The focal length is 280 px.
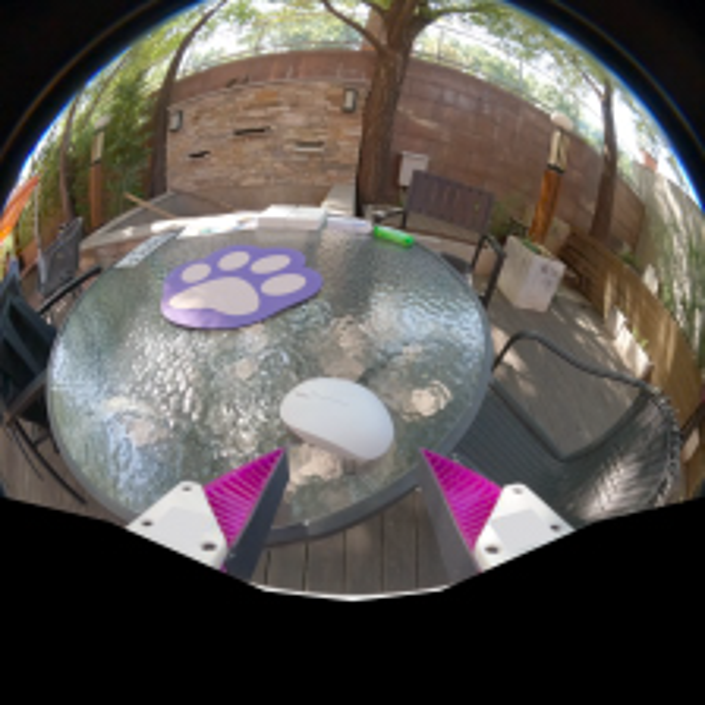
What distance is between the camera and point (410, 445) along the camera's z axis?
0.757ft

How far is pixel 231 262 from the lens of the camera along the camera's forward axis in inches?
17.09

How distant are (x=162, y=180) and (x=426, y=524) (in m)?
4.485

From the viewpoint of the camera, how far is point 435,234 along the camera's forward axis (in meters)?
2.264

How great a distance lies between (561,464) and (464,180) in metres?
3.539

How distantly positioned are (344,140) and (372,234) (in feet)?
9.218

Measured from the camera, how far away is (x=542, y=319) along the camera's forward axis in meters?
1.985

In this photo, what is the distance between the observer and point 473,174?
2.784 m

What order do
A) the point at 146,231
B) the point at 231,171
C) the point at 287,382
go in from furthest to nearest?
the point at 231,171, the point at 146,231, the point at 287,382

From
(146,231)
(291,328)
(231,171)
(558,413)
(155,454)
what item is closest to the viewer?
(155,454)

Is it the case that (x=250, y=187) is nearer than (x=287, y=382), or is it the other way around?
(x=287, y=382)

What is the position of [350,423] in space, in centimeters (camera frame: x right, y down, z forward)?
(-0.2, 5.5, 20.6)

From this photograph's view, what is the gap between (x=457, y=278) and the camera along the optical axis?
496 millimetres

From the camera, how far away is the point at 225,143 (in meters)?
2.325

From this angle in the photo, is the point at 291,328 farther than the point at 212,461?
Yes

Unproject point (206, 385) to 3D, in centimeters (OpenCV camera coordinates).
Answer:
(-14.7, 3.4, 24.7)

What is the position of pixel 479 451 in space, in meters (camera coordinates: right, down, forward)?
(0.310, 0.244, 0.590)

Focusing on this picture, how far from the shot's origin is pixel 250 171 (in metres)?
2.643

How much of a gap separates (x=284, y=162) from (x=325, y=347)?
10.759ft

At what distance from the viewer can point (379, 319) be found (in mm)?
361

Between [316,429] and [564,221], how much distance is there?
479.9cm

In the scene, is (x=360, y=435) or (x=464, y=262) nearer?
(x=360, y=435)

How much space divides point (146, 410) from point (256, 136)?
3470 mm
